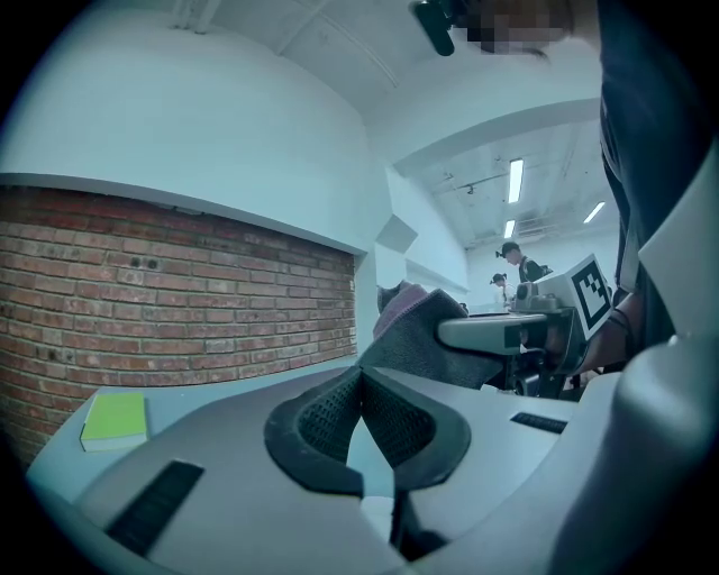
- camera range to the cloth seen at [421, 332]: 159 mm
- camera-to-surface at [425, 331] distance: 159 mm
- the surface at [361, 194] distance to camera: 1159 mm
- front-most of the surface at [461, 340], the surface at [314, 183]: the surface at [461, 340]
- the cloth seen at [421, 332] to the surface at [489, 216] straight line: 4761 mm
